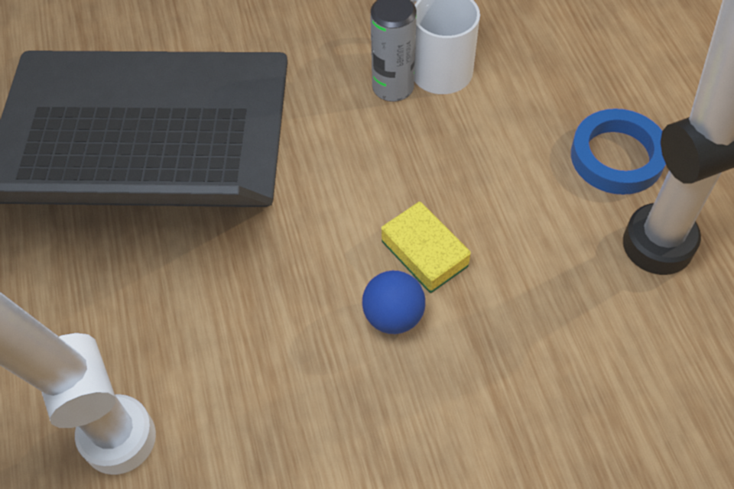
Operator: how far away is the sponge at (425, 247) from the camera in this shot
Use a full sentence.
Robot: Relative to the camera, the sponge at (425, 247) sits at a depth of 0.949 m.
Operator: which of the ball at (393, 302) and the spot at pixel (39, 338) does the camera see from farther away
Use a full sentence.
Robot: Of the ball at (393, 302) and the spot at pixel (39, 338), the camera is farther from the ball at (393, 302).
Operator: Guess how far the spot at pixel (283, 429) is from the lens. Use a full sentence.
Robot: Seen from the camera, the spot at pixel (283, 429) lies at a depth of 0.877 m.
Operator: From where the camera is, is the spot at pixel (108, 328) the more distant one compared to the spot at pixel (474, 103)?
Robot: No
